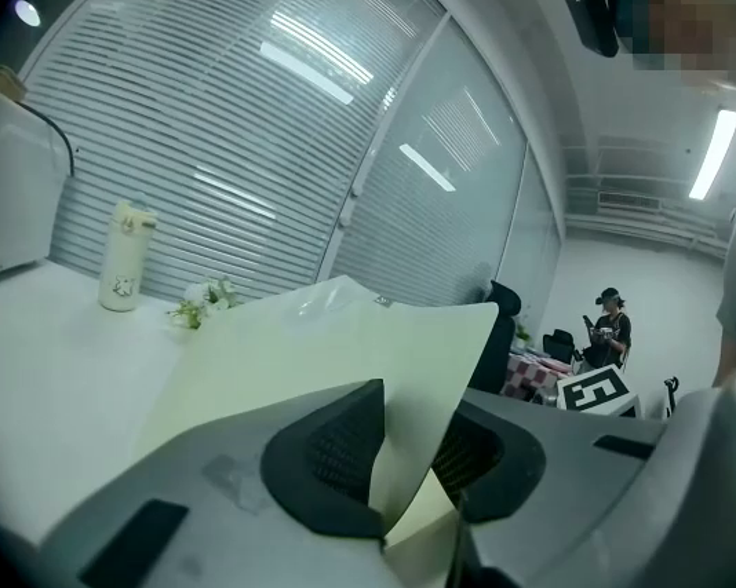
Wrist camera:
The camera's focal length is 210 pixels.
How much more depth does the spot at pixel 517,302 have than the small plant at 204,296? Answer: about 733 mm
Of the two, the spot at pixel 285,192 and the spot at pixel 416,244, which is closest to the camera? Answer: the spot at pixel 285,192
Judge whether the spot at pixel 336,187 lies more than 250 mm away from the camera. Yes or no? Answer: yes
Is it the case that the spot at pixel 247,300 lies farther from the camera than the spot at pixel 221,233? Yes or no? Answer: yes
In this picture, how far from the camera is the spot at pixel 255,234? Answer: about 476 mm
